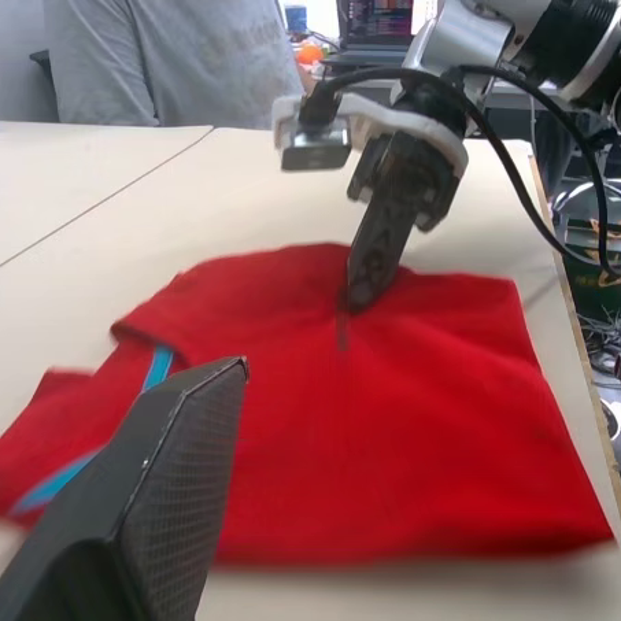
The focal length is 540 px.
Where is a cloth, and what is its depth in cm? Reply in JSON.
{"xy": [136, 62], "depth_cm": 89.0}
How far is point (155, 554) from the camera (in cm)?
6.1
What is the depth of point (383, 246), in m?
0.313
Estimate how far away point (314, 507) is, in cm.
19.4
